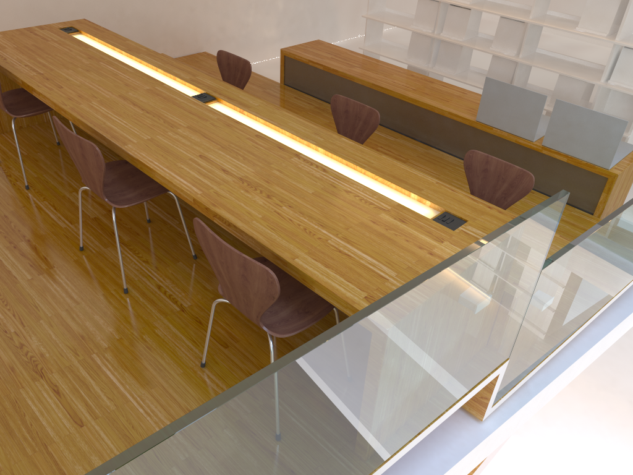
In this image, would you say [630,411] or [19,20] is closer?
[19,20]

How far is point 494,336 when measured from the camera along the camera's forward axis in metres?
1.92

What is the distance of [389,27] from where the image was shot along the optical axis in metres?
8.25

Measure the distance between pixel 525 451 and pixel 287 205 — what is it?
163 inches

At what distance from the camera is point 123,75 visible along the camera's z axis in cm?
283

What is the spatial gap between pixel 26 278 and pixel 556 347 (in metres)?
2.48

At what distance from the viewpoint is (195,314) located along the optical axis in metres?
2.30

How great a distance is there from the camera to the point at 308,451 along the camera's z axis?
4.47 ft

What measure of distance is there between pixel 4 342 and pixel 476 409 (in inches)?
76.5

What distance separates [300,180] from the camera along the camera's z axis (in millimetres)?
2041

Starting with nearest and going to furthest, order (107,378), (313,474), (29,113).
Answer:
(313,474) < (107,378) < (29,113)

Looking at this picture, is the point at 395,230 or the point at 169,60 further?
the point at 169,60

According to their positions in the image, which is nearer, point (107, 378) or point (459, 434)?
point (107, 378)

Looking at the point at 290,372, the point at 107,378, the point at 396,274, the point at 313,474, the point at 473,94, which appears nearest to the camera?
the point at 290,372

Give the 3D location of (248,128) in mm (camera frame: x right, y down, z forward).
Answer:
(-294, -472, 2385)

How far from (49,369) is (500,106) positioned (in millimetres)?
3246

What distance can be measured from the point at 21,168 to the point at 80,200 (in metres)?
1.06

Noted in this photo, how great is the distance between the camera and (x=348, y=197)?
1.96m

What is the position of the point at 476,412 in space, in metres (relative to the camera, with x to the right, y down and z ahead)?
(0.69, 0.76, 2.37)

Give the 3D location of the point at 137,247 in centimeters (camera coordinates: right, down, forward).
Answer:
(-86, 5, 265)

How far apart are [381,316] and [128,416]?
109 centimetres

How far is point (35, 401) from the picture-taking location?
1.91 metres

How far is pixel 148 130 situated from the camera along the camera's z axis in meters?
2.33
